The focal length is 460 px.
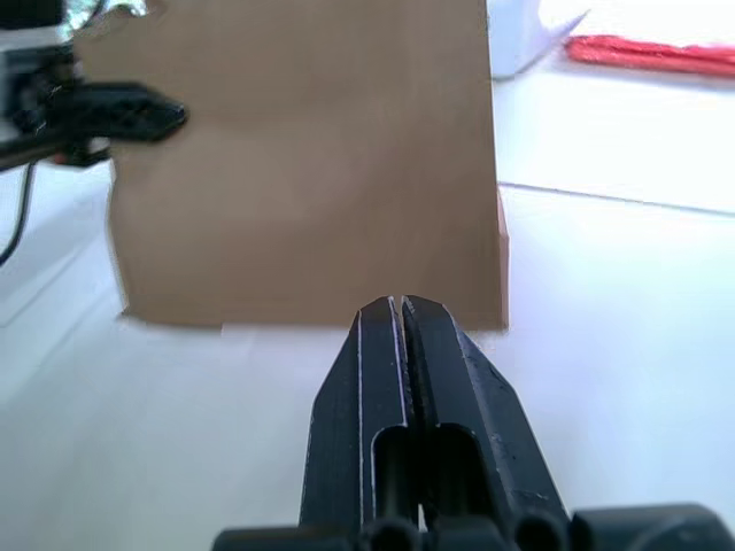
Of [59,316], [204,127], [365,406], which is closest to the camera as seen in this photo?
[365,406]

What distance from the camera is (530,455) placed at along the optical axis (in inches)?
2.37

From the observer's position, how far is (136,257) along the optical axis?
0.24 metres

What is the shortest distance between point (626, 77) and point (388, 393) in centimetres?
47.0

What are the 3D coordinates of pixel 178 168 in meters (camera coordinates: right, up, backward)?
(-0.088, 0.052, -0.216)

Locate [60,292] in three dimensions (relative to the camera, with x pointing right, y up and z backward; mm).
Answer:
(-228, -12, -339)

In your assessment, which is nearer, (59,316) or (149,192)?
(149,192)

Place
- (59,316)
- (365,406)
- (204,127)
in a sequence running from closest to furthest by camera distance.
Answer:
(365,406) < (204,127) < (59,316)

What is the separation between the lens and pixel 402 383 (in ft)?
0.22

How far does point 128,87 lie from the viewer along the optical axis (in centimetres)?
20.6

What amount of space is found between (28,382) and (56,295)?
7.6cm

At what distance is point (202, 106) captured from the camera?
0.20m

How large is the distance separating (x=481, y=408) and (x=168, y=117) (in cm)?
19.9

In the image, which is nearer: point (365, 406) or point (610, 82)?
point (365, 406)

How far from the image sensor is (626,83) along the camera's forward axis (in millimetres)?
408

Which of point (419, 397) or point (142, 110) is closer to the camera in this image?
point (419, 397)

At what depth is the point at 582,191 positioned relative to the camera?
1.023 feet

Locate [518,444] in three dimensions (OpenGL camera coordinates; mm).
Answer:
(21, -23, -61)

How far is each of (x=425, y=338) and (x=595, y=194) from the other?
285 mm

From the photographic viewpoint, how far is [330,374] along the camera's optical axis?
0.241 feet

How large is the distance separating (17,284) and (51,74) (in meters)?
0.21

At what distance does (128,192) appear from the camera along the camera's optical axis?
227mm

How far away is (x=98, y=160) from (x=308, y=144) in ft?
0.41
